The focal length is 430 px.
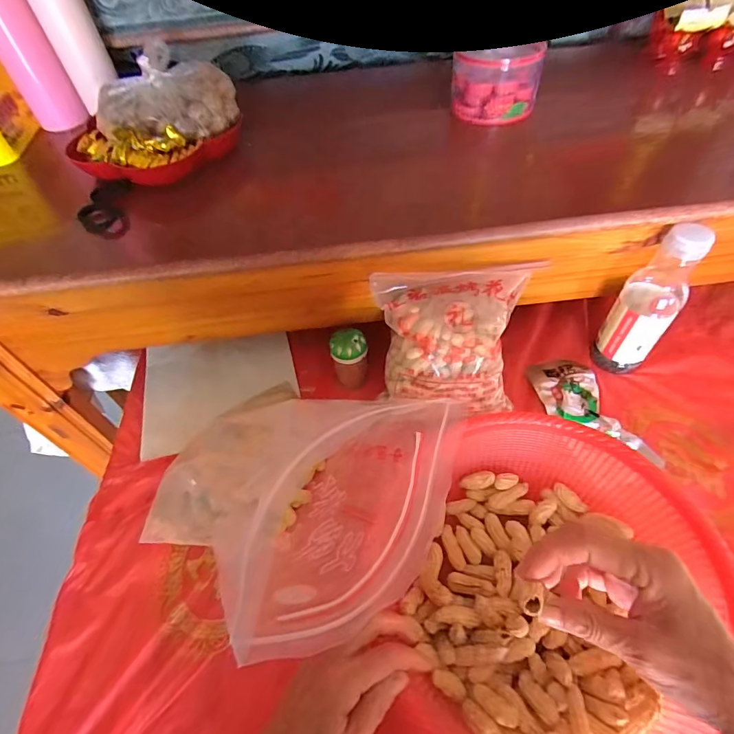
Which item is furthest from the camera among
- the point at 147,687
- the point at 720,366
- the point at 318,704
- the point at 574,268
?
the point at 720,366

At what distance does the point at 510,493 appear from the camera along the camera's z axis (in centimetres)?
45.0

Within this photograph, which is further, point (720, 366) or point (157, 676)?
point (720, 366)

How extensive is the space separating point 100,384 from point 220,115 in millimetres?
453

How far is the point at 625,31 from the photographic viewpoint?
30.60 inches

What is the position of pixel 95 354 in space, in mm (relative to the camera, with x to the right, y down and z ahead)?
(-419, -20, 656)

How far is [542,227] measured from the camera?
0.428m

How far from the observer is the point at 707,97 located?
2.139ft

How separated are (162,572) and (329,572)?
216mm

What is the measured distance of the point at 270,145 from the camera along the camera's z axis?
2.704 feet

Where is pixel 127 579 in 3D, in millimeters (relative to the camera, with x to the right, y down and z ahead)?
(-251, 223, 446)

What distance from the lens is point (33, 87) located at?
0.575 metres

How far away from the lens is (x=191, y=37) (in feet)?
2.011

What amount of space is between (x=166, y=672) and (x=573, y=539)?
1.267 feet

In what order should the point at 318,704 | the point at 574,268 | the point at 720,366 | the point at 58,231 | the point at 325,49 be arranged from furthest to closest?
1. the point at 325,49
2. the point at 58,231
3. the point at 720,366
4. the point at 574,268
5. the point at 318,704

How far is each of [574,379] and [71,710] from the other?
24.88 inches

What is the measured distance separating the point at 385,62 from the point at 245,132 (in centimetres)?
28.6

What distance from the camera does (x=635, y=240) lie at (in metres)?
0.453

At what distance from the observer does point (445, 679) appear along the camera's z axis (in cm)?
34.8

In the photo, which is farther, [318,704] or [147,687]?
[147,687]

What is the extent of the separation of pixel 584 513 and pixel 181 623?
417 millimetres

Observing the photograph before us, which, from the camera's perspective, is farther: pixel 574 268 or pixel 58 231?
pixel 58 231

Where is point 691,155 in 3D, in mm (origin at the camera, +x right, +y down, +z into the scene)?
(722, -470, 946)
